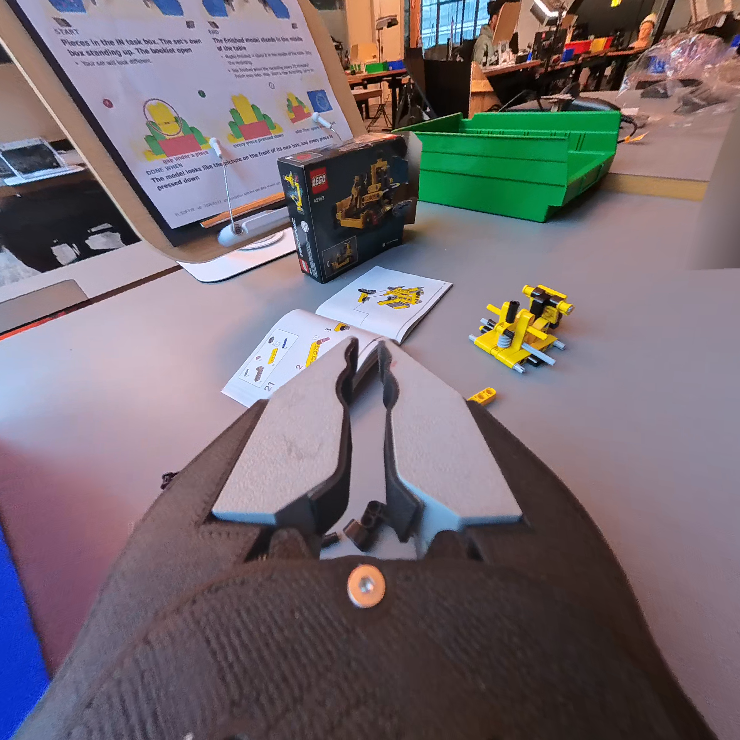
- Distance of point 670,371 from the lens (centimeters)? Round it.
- 23 centimeters
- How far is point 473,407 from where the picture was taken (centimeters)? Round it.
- 9 centimeters
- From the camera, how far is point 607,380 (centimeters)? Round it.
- 23 centimeters
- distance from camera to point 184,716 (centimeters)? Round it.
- 4 centimeters
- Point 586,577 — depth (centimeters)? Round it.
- 5 centimeters
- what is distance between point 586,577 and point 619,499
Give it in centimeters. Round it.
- 16 centimeters
